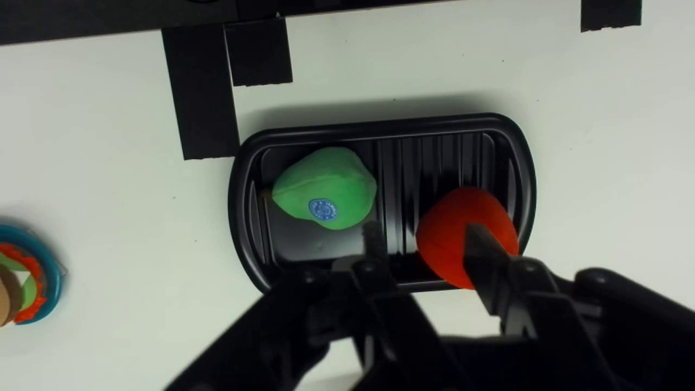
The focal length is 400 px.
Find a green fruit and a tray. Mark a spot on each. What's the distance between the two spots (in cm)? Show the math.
Green fruit: at (331, 185), depth ≈ 28.9 cm
Tray: at (380, 129), depth ≈ 31.6 cm
Gap across the image ≈ 5.9 cm
Depth gap = 31.6 - 28.9 = 2.7 cm
Total distance = √(gap across the image² + depth gap²) = √(5.9² + 2.7²) = 6.5 cm
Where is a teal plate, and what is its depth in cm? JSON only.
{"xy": [54, 285], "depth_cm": 35.5}
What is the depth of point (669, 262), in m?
0.385
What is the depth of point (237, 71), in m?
0.329
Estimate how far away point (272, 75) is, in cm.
33.0
